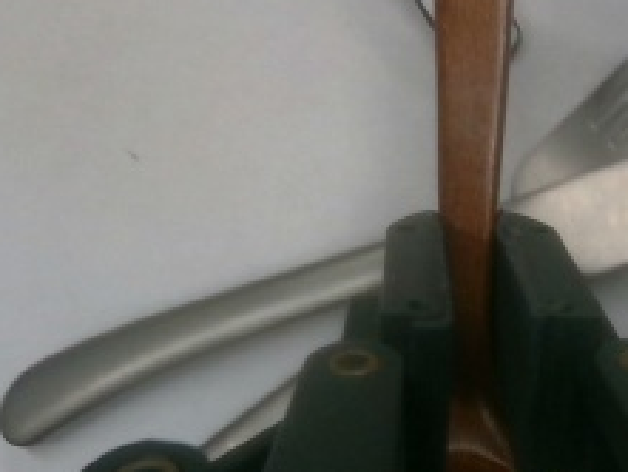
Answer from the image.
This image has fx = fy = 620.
The white table at (66,92) is at a depth of 184 mm.
The photo places pixel (154,228) at a depth of 164 mm.
Of pixel (78,214) and the brown wooden spoon at (473,49), the more remote from the camera is pixel (78,214).
